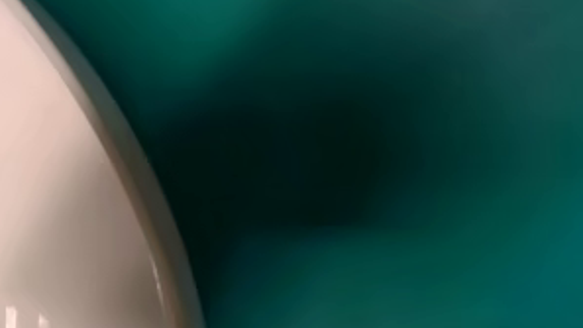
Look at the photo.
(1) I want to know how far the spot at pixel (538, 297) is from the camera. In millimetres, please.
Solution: I'd say 124 mm.
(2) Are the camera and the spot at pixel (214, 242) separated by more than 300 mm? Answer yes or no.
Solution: no
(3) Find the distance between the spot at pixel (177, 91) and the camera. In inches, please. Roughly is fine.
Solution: Around 5 in.
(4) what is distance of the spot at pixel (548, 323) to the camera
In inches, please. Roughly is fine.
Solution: The camera is 5 in from the spot at pixel (548, 323).
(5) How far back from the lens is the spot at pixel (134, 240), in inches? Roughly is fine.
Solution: 5 in, roughly.
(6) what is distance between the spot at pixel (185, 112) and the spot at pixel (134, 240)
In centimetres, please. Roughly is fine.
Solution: They're about 3 cm apart.
